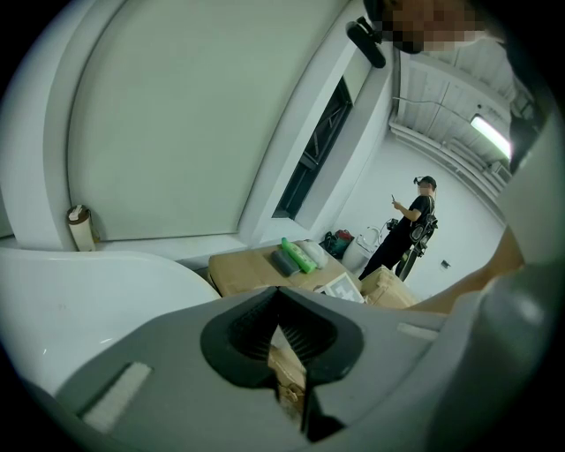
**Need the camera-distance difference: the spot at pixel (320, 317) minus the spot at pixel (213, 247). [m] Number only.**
-0.572

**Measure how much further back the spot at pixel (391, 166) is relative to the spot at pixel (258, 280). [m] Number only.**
1.537

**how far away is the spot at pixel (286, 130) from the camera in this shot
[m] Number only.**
0.559

